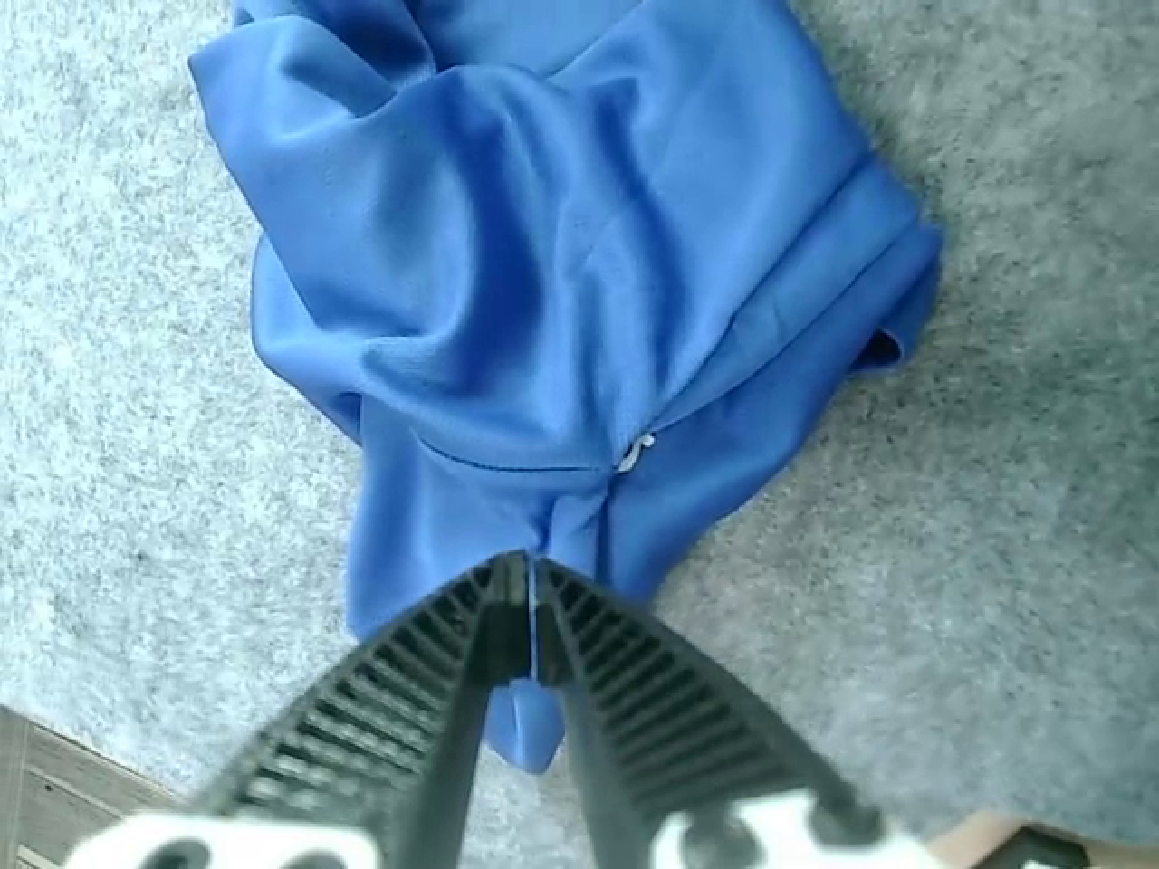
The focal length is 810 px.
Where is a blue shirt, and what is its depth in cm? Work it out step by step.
Position in the image: (544, 272)
Endpoints: (251, 325), (939, 236)
Size in the image = √((939 - 251)² + (325 - 236)²) = 694 px
True size ≈ 16.7 cm
Depth = focal length · true size / size in the image = 810 · 16.7 / 694 = 19.5 cm
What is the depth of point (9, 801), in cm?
120.4
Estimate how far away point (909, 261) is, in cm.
17.8
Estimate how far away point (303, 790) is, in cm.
8.3
